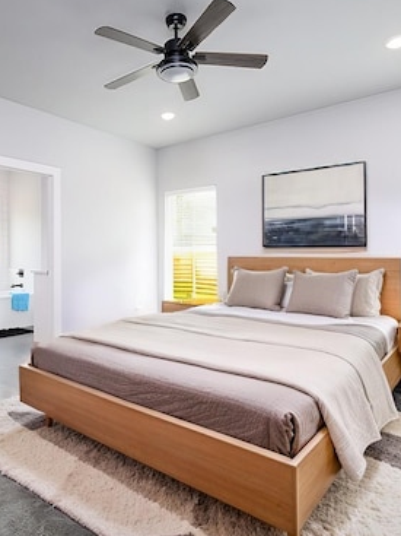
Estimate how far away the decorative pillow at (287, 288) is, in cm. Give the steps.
Endpoints: (290, 272), (284, 309)
Physical size ≈ 38.9 cm
Size in pixels = √((290 - 284)² + (309 - 272)²) = 37 px
Focal length ≈ 390 px
Depth = focal length × physical size / size in pixels = 390 × 38.9 / 37 = 410.0 cm
